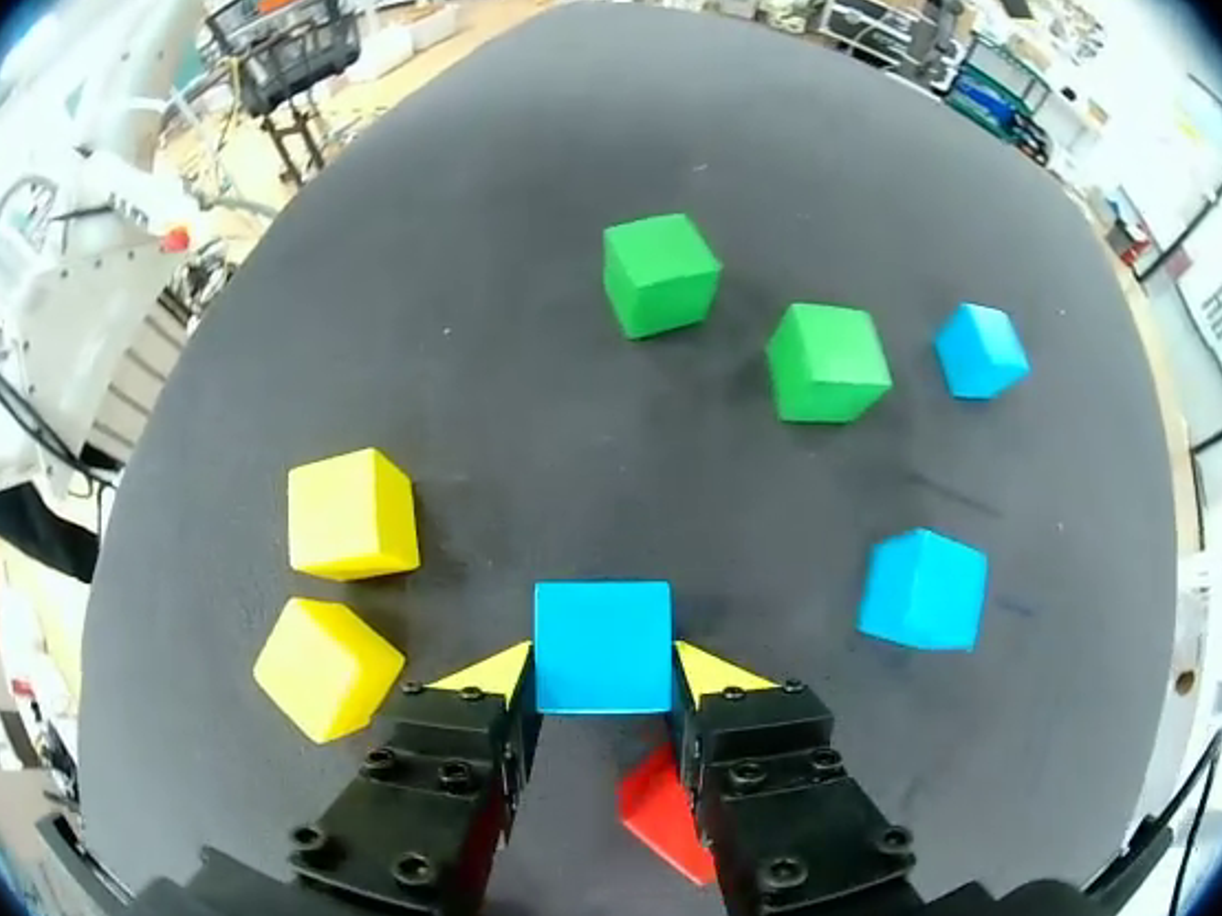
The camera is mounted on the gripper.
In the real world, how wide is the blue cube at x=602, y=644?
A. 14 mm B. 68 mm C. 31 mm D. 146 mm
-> C.
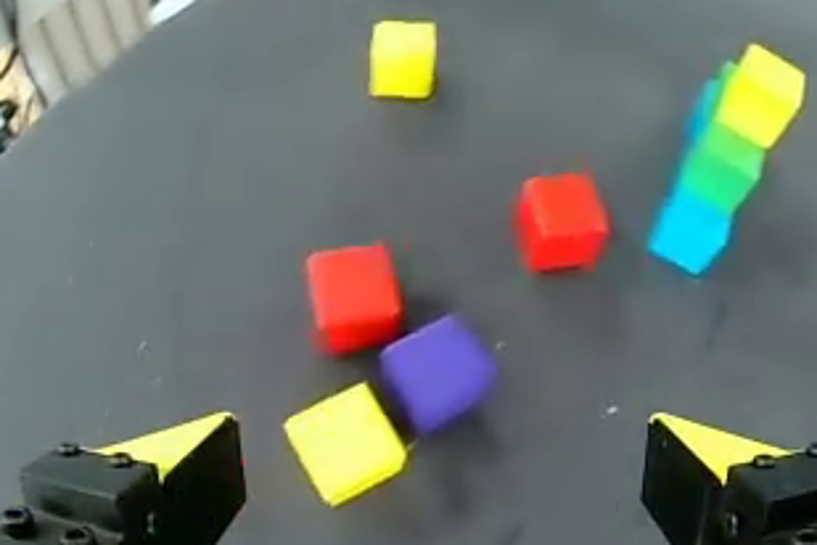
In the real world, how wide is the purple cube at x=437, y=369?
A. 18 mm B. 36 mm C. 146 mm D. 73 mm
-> B.
